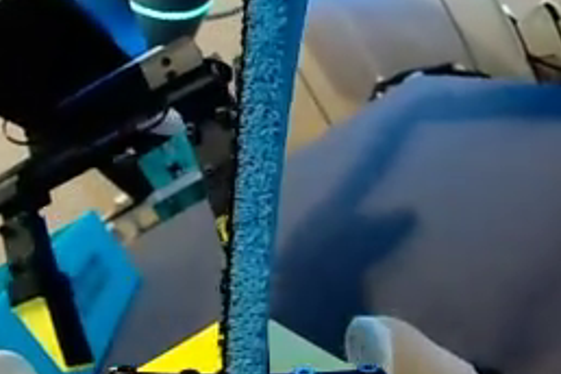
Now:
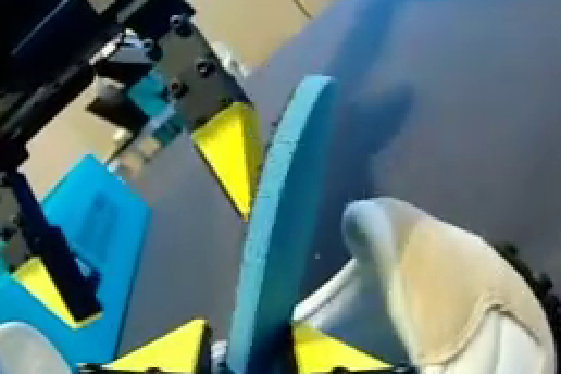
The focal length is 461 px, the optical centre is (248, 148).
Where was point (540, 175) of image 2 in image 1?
[526, 302]
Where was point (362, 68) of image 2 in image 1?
[372, 182]
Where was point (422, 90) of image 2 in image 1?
[427, 211]
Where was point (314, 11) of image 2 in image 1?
[334, 119]
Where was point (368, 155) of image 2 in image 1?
[365, 265]
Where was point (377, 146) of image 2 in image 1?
[375, 258]
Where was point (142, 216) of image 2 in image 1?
[132, 282]
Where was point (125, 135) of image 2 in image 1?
[126, 201]
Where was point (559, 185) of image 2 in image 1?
[543, 314]
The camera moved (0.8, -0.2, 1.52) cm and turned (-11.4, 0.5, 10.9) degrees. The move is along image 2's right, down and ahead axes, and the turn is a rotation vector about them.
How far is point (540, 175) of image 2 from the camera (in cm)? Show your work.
Match in image 1: (526, 302)
Lens distortion: too large to triangulate
Depth by eye ≈ 22.5 cm
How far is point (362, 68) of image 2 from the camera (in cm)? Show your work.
Match in image 1: (372, 182)
Lens distortion: small
With the camera's turn undone = (372, 182) rotated by (11.4, -0.5, -10.9) degrees = (364, 66)
Disparity in x = 364 - 362 = 2 px, too small to triangulate
Depth by eye ≈ 54.3 cm
